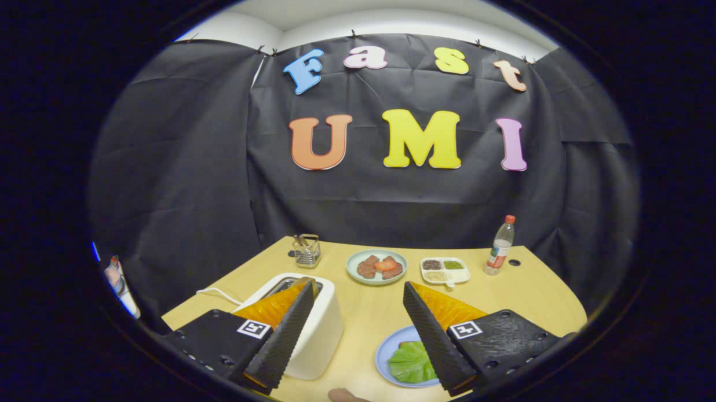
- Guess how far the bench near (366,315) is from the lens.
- 36.8 cm
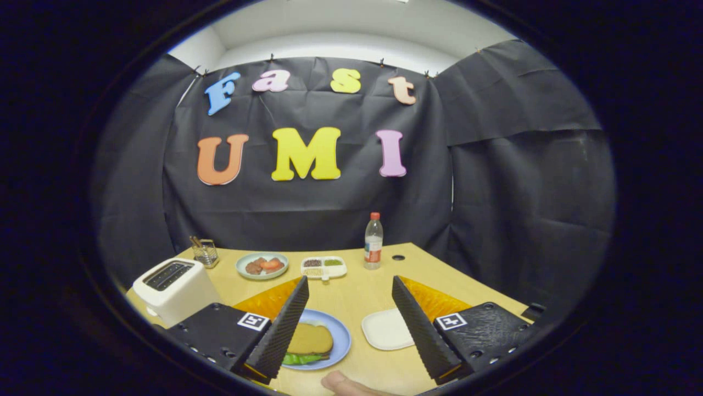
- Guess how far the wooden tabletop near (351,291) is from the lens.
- 45.8 cm
